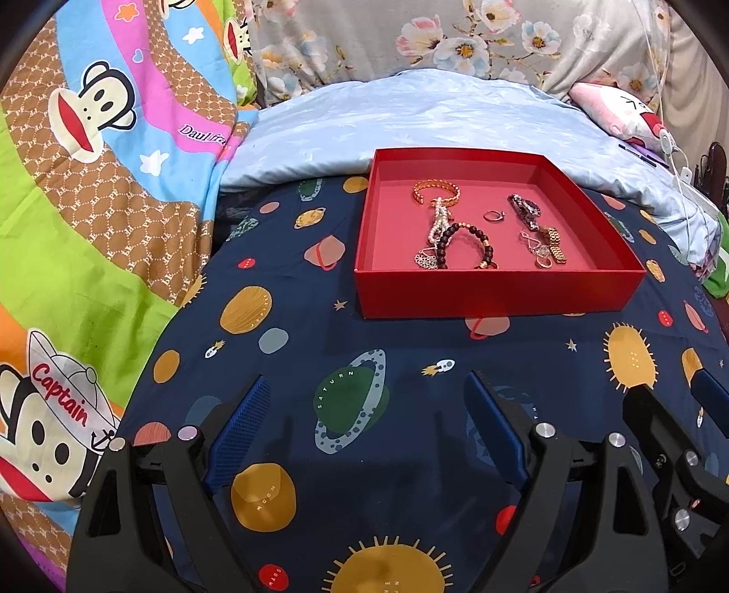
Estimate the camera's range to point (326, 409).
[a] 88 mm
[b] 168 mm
[b] 168 mm
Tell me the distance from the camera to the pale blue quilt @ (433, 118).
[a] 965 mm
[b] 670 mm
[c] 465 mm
[c] 465 mm
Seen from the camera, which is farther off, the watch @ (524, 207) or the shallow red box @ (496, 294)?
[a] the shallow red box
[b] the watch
[b] the watch
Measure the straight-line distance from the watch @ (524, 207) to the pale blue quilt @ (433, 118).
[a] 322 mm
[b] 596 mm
[a] 322 mm
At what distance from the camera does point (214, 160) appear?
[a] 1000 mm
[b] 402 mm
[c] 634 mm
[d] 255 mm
[b] 402 mm
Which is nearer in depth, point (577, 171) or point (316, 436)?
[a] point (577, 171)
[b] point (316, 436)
[b] point (316, 436)
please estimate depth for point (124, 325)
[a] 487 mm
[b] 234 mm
[b] 234 mm
